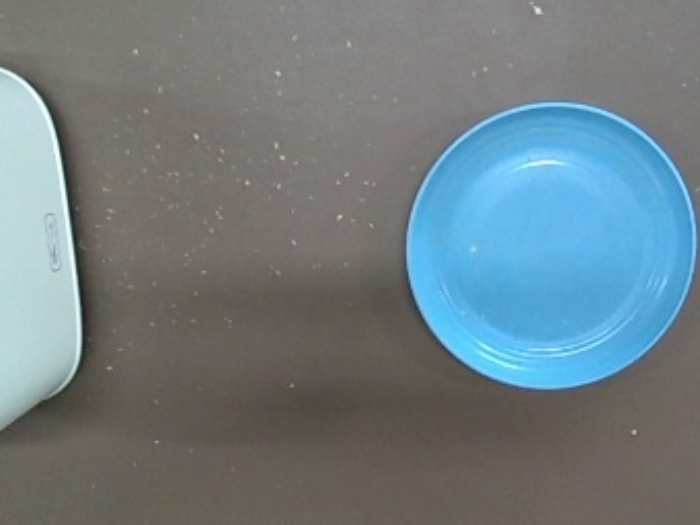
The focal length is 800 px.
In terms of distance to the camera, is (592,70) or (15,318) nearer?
(15,318)

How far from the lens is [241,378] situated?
586 millimetres

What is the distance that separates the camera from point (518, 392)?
0.573 metres

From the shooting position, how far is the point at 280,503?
1.972 feet

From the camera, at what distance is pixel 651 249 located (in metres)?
0.533

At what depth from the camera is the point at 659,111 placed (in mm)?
530

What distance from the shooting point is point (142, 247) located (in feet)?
1.880

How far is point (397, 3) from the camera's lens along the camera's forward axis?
0.531 meters

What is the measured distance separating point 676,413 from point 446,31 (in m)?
0.322

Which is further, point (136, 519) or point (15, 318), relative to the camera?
point (136, 519)

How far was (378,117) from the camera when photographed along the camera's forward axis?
21.47 inches

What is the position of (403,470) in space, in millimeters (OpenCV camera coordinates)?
(40, 156, 590)

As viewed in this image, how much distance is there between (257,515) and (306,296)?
0.174m

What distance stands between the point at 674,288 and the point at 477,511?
223mm

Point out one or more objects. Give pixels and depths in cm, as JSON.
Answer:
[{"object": "blue plate", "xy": [551, 245], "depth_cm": 54.4}]

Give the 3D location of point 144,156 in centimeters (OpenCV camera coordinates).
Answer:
(-13.8, -7.2, 56.1)

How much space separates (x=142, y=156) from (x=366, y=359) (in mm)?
209

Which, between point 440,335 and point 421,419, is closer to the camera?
point 440,335
